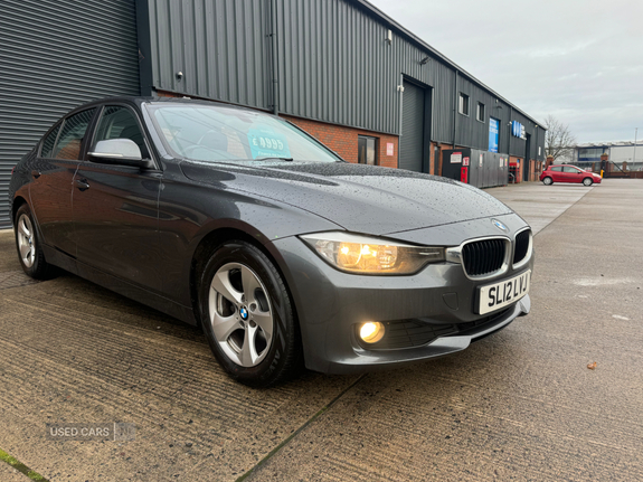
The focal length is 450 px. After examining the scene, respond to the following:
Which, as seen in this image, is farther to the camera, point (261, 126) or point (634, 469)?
point (261, 126)

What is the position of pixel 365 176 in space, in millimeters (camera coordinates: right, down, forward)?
(241, -358, 2510)

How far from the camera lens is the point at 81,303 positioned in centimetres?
333

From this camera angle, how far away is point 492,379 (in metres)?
2.26

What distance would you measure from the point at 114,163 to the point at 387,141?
49.4 feet

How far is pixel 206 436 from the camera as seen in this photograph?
5.76 ft

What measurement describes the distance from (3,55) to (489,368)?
26.5ft

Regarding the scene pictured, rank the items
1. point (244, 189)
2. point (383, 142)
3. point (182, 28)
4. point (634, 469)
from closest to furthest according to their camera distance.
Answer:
point (634, 469) < point (244, 189) < point (182, 28) < point (383, 142)

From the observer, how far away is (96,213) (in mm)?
2842

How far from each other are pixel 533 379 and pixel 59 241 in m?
3.23

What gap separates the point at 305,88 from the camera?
12197 mm

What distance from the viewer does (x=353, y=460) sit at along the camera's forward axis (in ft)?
5.40

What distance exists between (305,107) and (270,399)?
11.1 meters

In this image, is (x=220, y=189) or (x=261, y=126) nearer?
(x=220, y=189)

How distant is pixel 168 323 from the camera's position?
297cm

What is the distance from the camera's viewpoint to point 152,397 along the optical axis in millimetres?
2036

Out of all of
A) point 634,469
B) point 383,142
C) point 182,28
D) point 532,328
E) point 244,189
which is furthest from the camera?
point 383,142

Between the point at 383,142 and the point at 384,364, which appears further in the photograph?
the point at 383,142

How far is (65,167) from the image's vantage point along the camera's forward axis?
129 inches

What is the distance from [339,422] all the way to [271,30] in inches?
422

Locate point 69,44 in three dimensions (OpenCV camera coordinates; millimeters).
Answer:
(-4222, -3302, 7585)

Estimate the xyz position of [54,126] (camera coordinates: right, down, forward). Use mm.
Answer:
(-2235, -954, 3779)

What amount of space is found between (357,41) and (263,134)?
41.8 feet
